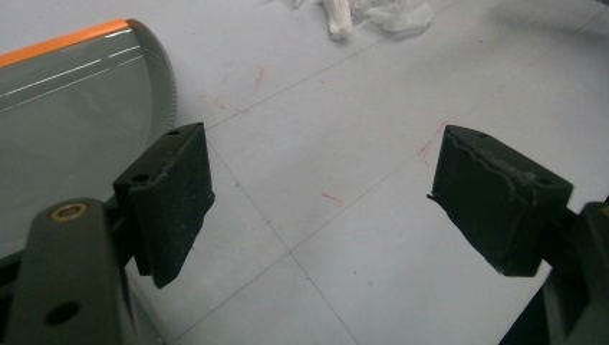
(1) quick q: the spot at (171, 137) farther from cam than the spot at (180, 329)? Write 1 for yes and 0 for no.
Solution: 0
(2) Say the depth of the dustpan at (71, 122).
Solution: 184mm
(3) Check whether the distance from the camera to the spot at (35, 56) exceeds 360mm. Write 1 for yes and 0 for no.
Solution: 0
